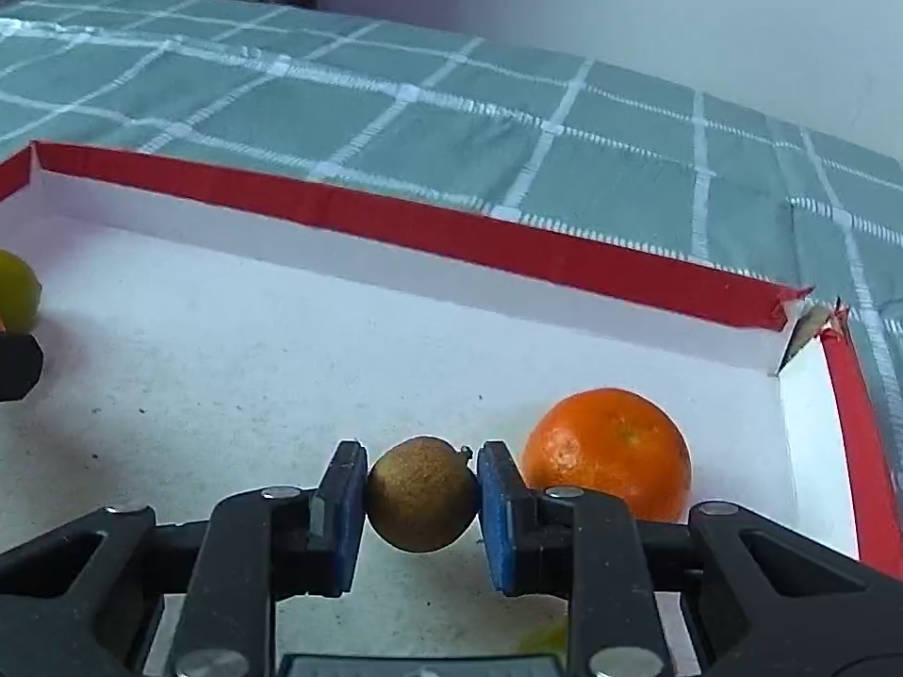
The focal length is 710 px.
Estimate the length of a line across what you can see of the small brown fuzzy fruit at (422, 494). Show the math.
Actual size ≈ 2.2 cm
Edges: (422, 437), (422, 553)
Apparent size = 553 - 437 = 116 px
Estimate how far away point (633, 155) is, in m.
0.387
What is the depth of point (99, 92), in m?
0.393
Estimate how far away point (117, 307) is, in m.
0.231
